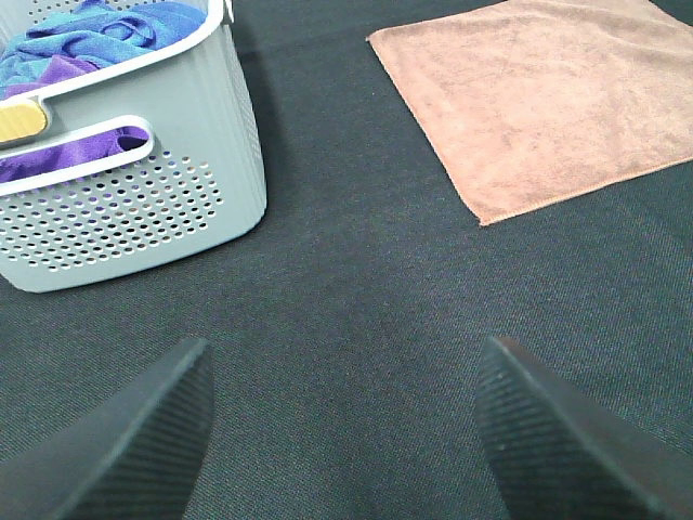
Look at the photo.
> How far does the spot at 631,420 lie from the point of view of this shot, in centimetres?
About 34.5 centimetres from the camera.
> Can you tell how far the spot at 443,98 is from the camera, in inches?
22.7 inches.
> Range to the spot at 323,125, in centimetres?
Close to 57.0 centimetres.
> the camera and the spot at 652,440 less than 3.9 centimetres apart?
No
